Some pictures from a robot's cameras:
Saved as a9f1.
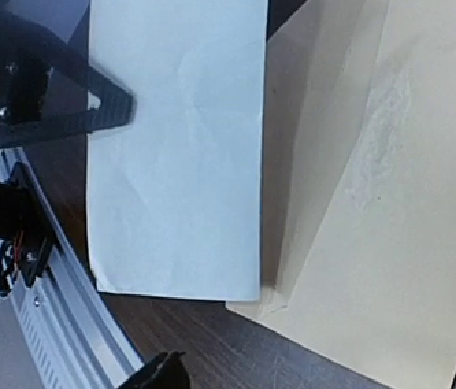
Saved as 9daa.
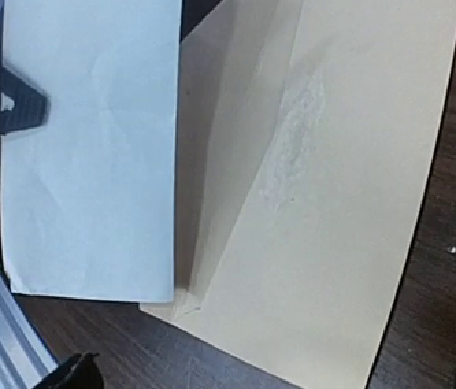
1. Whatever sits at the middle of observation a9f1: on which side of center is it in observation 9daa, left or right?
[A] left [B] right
A
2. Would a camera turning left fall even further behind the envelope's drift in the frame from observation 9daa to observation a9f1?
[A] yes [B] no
A
